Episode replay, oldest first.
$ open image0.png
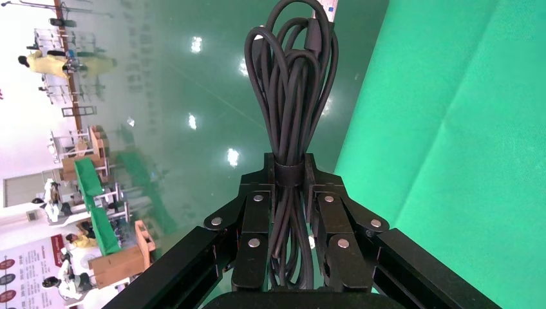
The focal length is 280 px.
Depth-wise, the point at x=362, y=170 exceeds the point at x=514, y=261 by 4.6 inches.
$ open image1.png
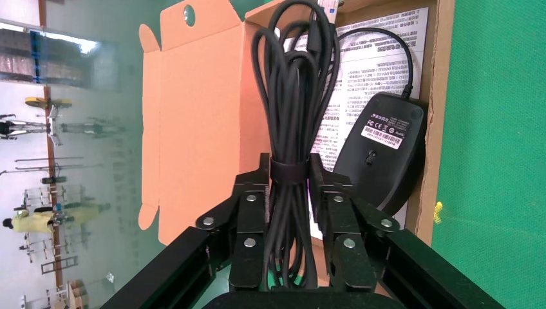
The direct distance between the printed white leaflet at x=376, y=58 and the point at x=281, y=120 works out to 5.2 inches.
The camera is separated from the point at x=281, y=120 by 5.6 inches.
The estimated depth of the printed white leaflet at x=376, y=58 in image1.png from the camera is 9.0 inches.
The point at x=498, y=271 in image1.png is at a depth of 7.1 inches.
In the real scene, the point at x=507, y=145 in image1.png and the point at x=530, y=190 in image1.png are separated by 1.1 inches, point to point.
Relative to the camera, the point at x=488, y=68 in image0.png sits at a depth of 11.1 inches.
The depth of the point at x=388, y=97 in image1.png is 8.1 inches.
